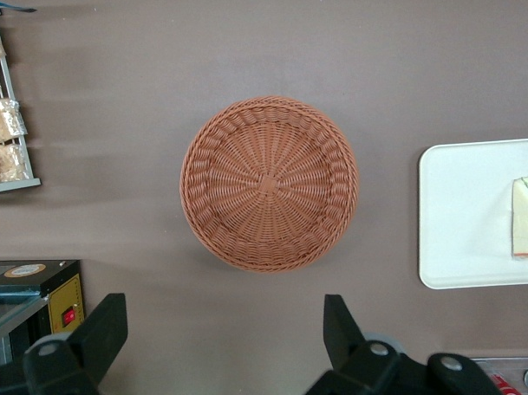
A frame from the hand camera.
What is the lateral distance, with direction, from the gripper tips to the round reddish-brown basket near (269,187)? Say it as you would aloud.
four centimetres right
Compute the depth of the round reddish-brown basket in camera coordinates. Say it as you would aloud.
fifty-nine centimetres
